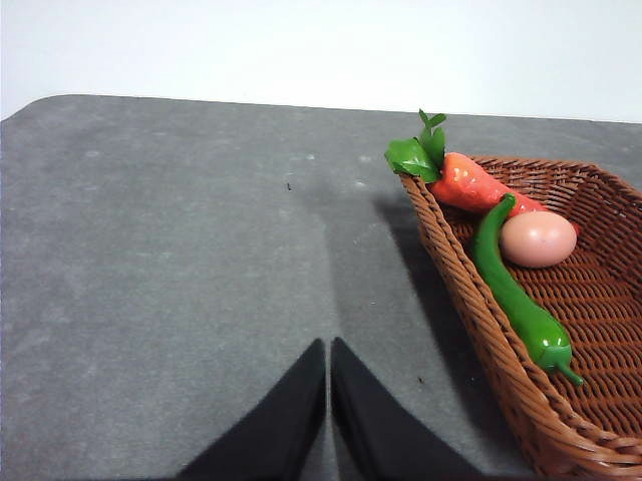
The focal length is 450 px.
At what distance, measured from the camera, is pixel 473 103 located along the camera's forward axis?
2.485 feet

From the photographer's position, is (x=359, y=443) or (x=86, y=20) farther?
(x=86, y=20)

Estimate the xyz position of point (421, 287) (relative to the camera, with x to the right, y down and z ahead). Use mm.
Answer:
(73, 36, 359)

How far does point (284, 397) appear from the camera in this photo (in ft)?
0.291

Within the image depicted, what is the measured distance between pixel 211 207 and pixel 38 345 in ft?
0.642

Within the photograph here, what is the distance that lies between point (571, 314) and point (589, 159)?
38.5 cm

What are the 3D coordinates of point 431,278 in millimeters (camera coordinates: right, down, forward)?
(84, 30, 371)

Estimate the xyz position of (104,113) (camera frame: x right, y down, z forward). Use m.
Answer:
(-0.311, -0.178, 0.637)

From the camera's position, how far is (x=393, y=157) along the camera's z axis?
37.1 cm

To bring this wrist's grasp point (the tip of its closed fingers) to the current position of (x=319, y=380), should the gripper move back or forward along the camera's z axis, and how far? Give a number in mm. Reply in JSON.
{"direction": "back", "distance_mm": 22}

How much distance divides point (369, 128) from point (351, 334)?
1.407ft

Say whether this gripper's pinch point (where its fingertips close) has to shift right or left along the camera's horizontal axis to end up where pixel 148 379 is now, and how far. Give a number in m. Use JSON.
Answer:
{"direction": "left", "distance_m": 0.106}

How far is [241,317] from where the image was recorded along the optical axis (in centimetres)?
31.6

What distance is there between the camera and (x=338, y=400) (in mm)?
102

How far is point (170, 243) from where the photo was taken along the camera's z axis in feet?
1.262

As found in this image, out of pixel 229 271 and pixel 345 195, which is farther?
pixel 345 195

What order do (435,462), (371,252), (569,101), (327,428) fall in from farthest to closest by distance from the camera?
(569,101) → (371,252) → (327,428) → (435,462)

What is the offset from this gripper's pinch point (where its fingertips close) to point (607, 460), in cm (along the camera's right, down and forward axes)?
(10.3, 5.3, 4.8)

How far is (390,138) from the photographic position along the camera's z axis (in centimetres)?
63.8

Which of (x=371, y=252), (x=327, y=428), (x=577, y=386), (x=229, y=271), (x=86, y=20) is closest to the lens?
(x=327, y=428)

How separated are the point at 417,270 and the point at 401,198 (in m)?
0.128

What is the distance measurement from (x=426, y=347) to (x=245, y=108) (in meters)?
0.524

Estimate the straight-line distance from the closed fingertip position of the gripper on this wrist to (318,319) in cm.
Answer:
19.8

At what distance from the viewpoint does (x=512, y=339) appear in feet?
0.728

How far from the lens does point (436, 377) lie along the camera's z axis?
0.284 metres

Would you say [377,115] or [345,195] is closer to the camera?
[345,195]
